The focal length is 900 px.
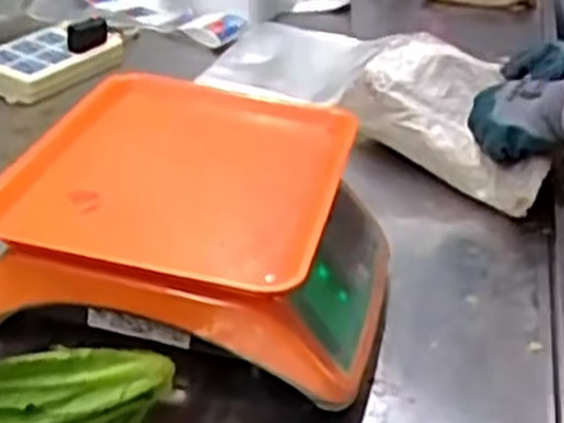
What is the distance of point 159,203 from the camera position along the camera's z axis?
643 millimetres

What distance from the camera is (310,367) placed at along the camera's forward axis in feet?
2.038

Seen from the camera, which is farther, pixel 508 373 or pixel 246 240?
pixel 508 373

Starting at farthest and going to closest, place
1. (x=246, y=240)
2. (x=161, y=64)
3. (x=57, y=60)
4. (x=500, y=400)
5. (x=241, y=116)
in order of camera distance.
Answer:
(x=161, y=64), (x=57, y=60), (x=241, y=116), (x=500, y=400), (x=246, y=240)

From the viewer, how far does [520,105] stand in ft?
2.750

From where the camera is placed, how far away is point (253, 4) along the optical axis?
4.097ft

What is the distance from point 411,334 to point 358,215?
0.114m

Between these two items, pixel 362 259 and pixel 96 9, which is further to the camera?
pixel 96 9

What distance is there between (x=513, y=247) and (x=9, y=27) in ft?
2.168

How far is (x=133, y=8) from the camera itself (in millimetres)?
1268

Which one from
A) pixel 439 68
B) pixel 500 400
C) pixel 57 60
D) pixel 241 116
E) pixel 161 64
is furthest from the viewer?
pixel 161 64

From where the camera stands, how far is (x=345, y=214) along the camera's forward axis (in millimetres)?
765

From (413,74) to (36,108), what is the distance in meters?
0.414

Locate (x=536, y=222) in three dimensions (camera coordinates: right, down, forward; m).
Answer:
(0.255, 0.011, 0.906)

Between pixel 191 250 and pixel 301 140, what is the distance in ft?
0.667

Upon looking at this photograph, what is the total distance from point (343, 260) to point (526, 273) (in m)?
0.216

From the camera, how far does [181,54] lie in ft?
3.934

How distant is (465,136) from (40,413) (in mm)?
531

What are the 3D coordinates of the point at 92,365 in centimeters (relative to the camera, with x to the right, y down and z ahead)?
(-11.9, 9.6, 56.4)

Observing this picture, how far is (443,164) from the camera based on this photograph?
36.73 inches

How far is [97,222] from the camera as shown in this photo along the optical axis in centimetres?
61.1

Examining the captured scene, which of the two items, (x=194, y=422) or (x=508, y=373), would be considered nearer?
(x=194, y=422)

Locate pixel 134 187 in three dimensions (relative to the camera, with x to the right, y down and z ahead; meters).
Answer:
(-0.107, -0.017, 0.649)
